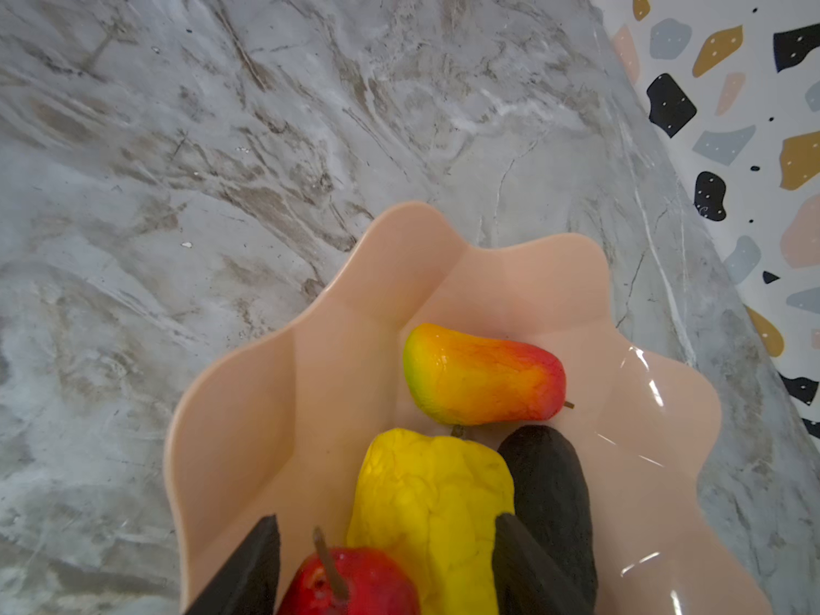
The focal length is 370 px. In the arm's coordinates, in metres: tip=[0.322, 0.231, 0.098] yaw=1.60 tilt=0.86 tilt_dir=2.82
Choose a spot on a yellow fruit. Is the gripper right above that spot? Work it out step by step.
Yellow fruit: pixel (433, 511)
Where the gripper would land: (325, 502)
Error right in the picture ≈ 0.028 m
Error up in the picture ≈ 0.000 m
Picture right, in the arm's axes = (cos(yaw), sin(yaw)) = (cos(1.60), sin(1.60)) = (-0.029, 1.000)
Picture up, in the arm's axes = (-sin(yaw), cos(yaw)) = (-1.000, -0.029)
Move = error right × picture right + error up × picture up = 0.028 × (-0.029, 1.000) + 0.000 × (-1.000, -0.029) = (-0.001, 0.028) m
Target = tip + move = (0.322, 0.231) + (-0.001, 0.028) = (0.321, 0.259) m
Distance to move = √((-0.001)² + 0.028²) = 0.028 m
Lined up (within 0.02 m)? 0.028 ≥ 0.02, so no
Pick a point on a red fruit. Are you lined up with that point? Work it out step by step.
Red fruit: pixel (353, 604)
Where the gripper would land: (325, 502)
Error right in the picture ≈ -0.011 m (measured parallel to the ground, though from here the point appears right of the landing spot)
Error up in the picture ≈ -0.011 m
Picture right, in the arm's axes = (cos(yaw), sin(yaw)) = (cos(1.60), sin(1.60)) = (-0.029, 1.000)
Picture up, in the arm's axes = (-sin(yaw), cos(yaw)) = (-1.000, -0.029)
Move = error right × picture right + error up × picture up = -0.011 × (-0.029, 1.000) + (-0.011) × (-1.000, -0.029) = (0.011, -0.011) m
Target = tip + move = (0.322, 0.231) + (0.011, -0.011) = (0.333, 0.220) m
Distance to move = √(0.011² + (-0.011)²) = 0.016 m
Lined up (within 0.02 m)? 0.016 < 0.02, so yes
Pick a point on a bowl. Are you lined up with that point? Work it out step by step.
Bowl: pixel (269, 397)
Where the gripper would land: (325, 502)
Error right in the picture ≈ -0.028 m
Error up in the picture ≈ 0.035 m
Picture right, in the arm's axes = (cos(yaw), sin(yaw)) = (cos(1.60), sin(1.60)) = (-0.029, 1.000)
Picture up, in the arm's axes = (-sin(yaw), cos(yaw)) = (-1.000, -0.029)
Move = error right × picture right + error up × picture up = -0.028 × (-0.029, 1.000) + 0.035 × (-1.000, -0.029) = (-0.034, -0.029) m
Target = tip + move = (0.322, 0.231) + (-0.034, -0.029) = (0.288, 0.202) m
Distance to move = √((-0.034)² + (-0.029)²) = 0.045 m
Lined up (within 0.02 m)? 0.045 ≥ 0.02, so no
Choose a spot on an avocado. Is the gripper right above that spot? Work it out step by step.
Avocado: pixel (547, 482)
Where the gripper would land: (325, 502)
Error right in the picture ≈ 0.093 m
Error up in the picture ≈ 0.006 m
Picture right, in the arm's axes = (cos(yaw), sin(yaw)) = (cos(1.60), sin(1.60)) = (-0.029, 1.000)
Picture up, in the arm's axes = (-sin(yaw), cos(yaw)) = (-1.000, -0.029)
Move = error right × picture right + error up × picture up = 0.093 × (-0.029, 1.000) + 0.006 × (-1.000, -0.029) = (-0.009, 0.093) m
Target = tip + move = (0.322, 0.231) + (-0.009, 0.093) = (0.313, 0.324) m
Distance to move = √((-0.009)² + 0.093²) = 0.093 m
Lined up (within 0.02 m)? 0.093 ≥ 0.02, so no
